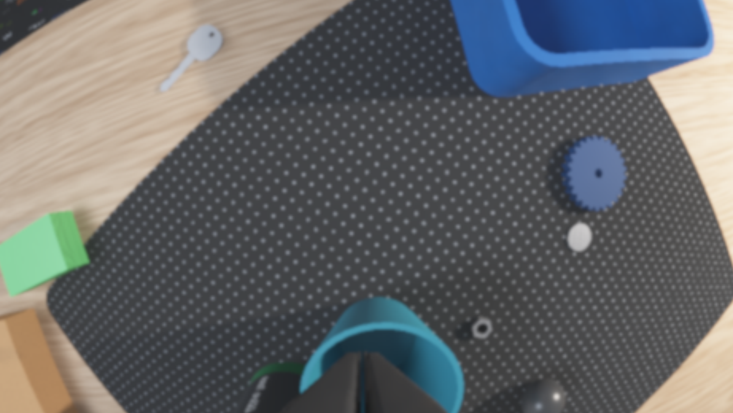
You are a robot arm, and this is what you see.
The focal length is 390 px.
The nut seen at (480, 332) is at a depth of 25.4 cm.
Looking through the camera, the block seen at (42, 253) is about 22.4 cm away.
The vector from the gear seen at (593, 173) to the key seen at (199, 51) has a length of 28.8 cm.
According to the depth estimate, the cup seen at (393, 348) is 25.4 cm from the camera.
